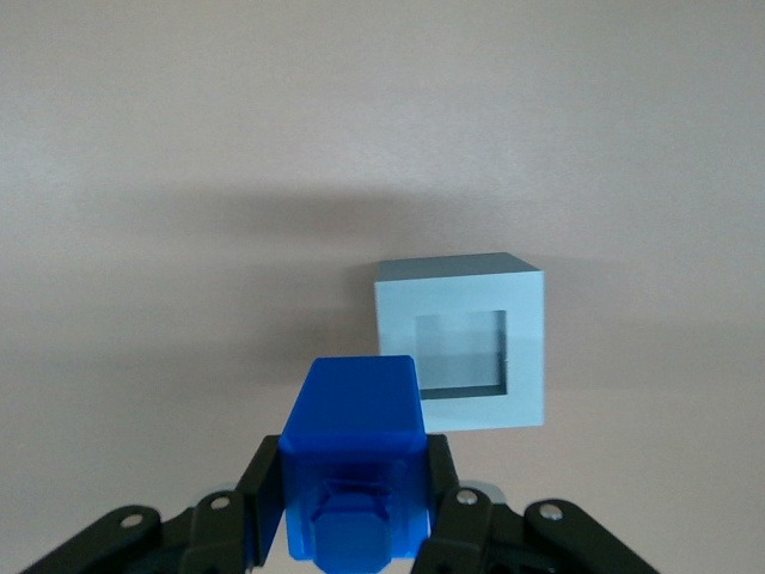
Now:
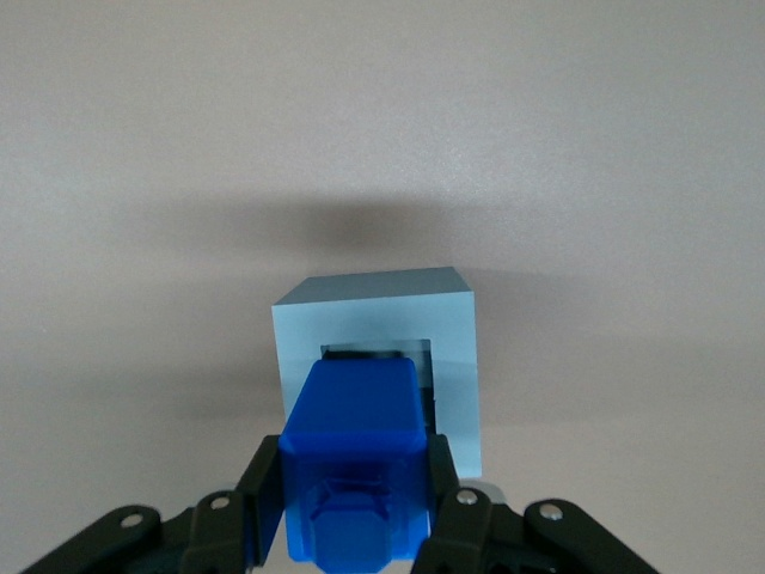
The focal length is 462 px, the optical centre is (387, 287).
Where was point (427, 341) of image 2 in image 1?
[502, 312]
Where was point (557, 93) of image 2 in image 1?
[599, 103]
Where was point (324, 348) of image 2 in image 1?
[416, 319]
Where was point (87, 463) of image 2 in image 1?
[175, 428]
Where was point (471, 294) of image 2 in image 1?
[541, 273]
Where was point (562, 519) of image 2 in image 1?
on the gripper
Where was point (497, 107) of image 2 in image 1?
[548, 114]
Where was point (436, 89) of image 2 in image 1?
[496, 97]
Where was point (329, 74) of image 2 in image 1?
[403, 83]
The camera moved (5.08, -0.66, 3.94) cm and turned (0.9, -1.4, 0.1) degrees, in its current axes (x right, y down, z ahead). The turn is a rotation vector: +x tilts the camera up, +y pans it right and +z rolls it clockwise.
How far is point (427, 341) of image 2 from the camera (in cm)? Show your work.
Match in image 1: (502, 312)
Lens distortion: small
Corrected for the turn = (502, 312) rotated by (-0.9, 1.4, -0.1) degrees = (514, 319)
Shift in x = 514 - 427 = 87 px
Pixels from centre = 514 - 387 = 127 px
Depth = (focal length * move right - pixels from centre * move ahead) / shift = (462 * 5.08 - 127 * 3.94) / 87 = (2346.96 - 500.38) / 87 = 1846.58 / 87 = 21.2 cm
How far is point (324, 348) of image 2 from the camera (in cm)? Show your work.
Match in image 1: (416, 319)
Lens distortion: small
Corrected for the turn = (416, 319) rotated by (-0.9, 1.4, -0.1) degrees = (427, 326)
Shift in x = 427 - 324 = 103 px
Pixels from centre = 427 - 387 = 40 px
Depth = (focal length * move right - pixels from centre * move ahead) / shift = (462 * 5.08 - 40 * 3.94) / 103 = (2346.96 - 157.6) / 103 = 2189.36 / 103 = 21.3 cm
